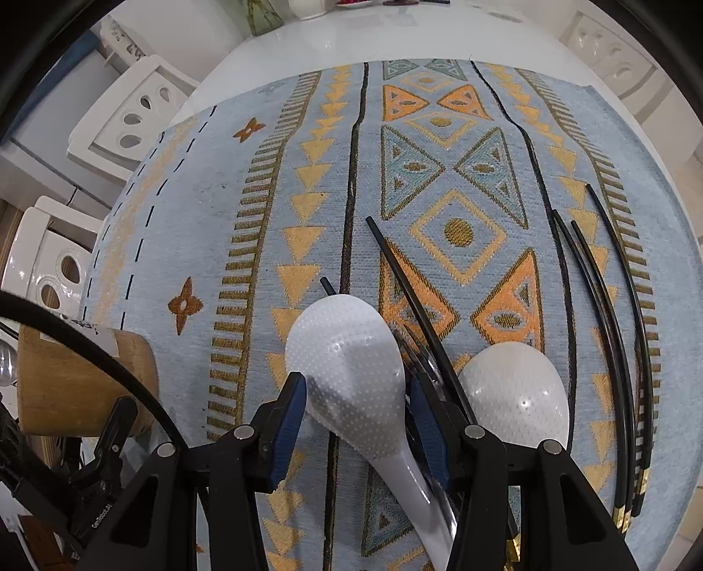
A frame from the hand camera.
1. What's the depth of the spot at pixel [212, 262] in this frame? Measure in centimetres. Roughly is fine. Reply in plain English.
The spot at pixel [212, 262] appears at a camera distance of 18 cm.
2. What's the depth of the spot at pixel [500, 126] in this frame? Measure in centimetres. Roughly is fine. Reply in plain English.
The spot at pixel [500, 126] appears at a camera distance of 15 cm.
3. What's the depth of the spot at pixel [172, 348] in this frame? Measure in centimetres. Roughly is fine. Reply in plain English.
The spot at pixel [172, 348] appears at a camera distance of 17 cm.
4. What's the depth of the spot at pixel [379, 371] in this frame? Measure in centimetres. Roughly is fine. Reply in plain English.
The spot at pixel [379, 371] appears at a camera distance of 11 cm.
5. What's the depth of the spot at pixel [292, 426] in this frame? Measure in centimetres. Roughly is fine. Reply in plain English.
The spot at pixel [292, 426] appears at a camera distance of 9 cm.
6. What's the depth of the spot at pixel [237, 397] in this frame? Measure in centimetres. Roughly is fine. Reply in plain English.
The spot at pixel [237, 397] appears at a camera distance of 15 cm.
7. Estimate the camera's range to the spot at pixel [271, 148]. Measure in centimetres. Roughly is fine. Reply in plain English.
The camera depth at the spot at pixel [271, 148] is 20 cm.
